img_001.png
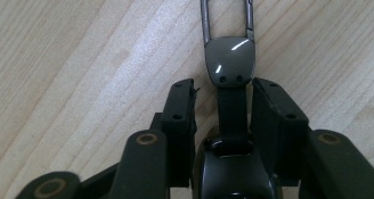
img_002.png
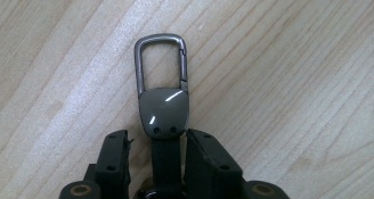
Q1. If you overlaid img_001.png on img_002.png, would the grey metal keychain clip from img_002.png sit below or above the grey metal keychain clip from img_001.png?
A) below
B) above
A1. A)

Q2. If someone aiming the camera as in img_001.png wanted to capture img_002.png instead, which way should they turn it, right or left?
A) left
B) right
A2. B)

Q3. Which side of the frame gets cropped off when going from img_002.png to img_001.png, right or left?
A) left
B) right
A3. B)

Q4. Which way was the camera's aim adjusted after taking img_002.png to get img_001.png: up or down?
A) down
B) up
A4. A)

